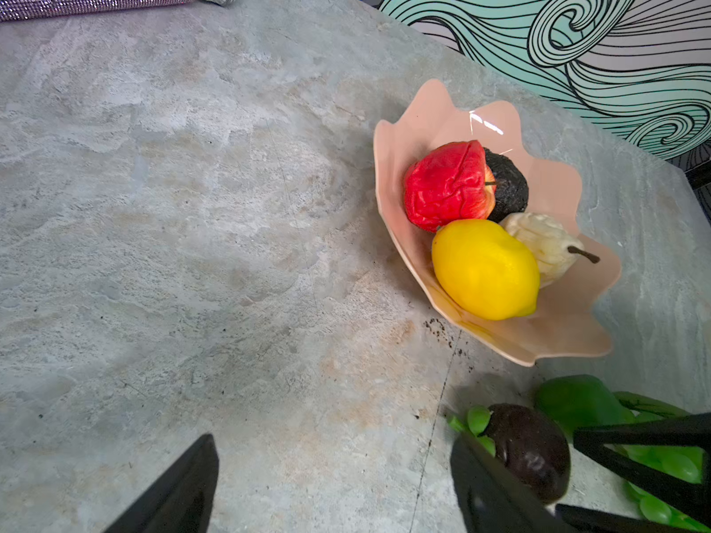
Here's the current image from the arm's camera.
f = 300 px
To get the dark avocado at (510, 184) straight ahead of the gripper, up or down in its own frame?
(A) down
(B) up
(B)
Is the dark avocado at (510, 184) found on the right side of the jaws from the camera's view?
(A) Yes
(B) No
(A)
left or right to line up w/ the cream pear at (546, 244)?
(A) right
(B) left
(A)
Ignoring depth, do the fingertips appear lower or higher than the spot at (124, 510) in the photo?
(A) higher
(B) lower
(A)
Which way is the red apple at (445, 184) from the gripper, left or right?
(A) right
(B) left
(A)
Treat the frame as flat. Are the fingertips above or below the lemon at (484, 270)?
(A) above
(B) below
(B)
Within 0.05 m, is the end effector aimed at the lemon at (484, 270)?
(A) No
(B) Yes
(A)
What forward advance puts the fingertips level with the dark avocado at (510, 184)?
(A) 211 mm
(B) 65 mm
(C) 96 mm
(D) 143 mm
(A)
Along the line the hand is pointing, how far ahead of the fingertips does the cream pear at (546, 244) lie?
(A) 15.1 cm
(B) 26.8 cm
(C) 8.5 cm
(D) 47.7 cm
(A)
